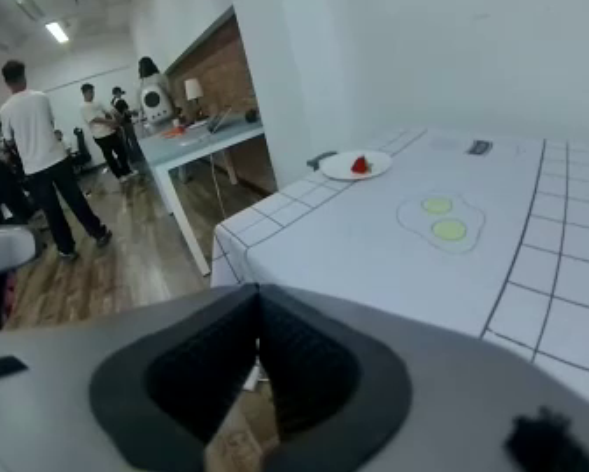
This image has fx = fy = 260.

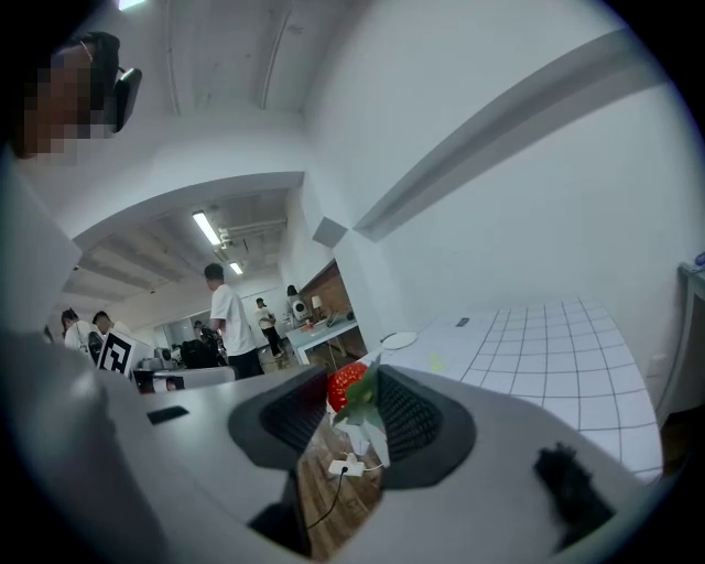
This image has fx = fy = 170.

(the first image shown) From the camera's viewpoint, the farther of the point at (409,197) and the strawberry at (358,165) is the strawberry at (358,165).
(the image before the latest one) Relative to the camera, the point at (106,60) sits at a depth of 3700 mm.
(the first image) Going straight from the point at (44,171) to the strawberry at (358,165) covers 2422 mm.
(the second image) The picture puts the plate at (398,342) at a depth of 702 mm.
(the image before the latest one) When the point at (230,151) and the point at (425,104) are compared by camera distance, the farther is the point at (230,151).
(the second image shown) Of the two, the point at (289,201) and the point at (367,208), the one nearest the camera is the point at (367,208).
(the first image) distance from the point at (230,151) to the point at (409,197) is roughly 2258 mm
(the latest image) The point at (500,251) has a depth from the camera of 601 mm.
